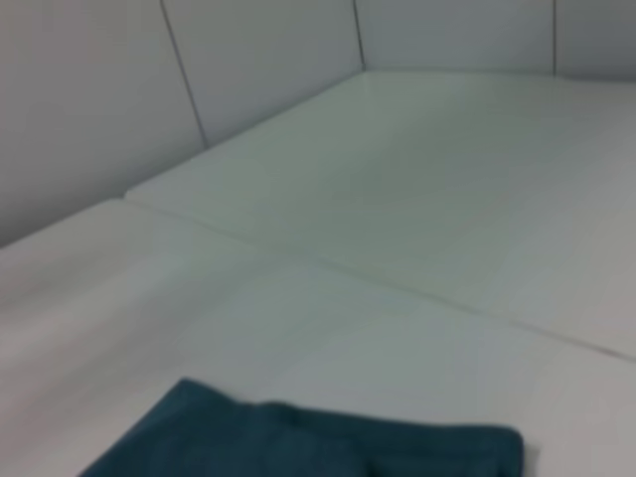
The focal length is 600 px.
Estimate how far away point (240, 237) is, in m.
0.690
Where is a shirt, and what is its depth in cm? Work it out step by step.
Position in the image: (298, 443)
Edges: (132, 428), (510, 428)
Apparent span = 510 - 132 = 378 px
True span: about 26.3 cm
Distance from the camera = focal length * true span / apparent span = 600 * 26.3 / 378 = 41.7 cm
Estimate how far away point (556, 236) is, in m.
0.562
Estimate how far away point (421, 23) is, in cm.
109.7
